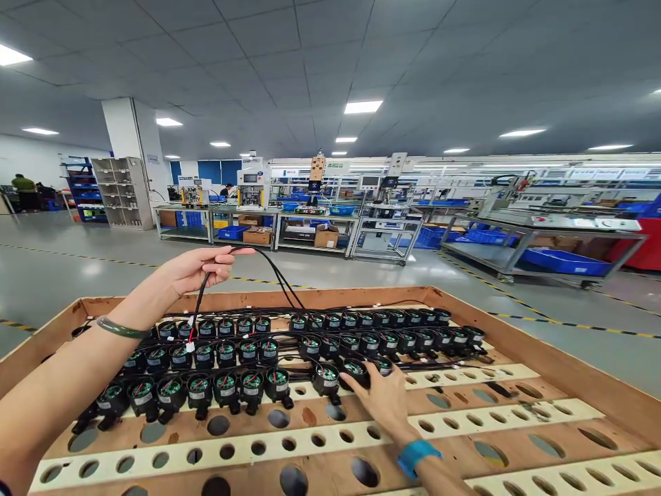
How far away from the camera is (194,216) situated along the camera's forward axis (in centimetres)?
442.9

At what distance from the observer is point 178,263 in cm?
24.0

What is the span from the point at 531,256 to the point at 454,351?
12.839 ft

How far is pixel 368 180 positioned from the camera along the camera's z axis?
11.504ft

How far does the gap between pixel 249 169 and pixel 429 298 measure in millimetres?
3152

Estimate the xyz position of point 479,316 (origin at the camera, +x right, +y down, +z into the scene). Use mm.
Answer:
(453, 296, 915)

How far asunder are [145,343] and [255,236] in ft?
9.406

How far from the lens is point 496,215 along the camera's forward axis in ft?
12.514

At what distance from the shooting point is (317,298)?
0.827 meters

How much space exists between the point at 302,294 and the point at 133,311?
0.617 meters

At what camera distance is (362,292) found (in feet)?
2.955

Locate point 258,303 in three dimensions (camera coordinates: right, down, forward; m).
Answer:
(-0.244, 0.262, 0.726)

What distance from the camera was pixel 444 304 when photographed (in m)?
1.014

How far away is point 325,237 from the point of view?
339.9 centimetres

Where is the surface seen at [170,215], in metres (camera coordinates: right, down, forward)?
(-3.919, -1.112, 4.509)

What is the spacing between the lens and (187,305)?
2.050 feet
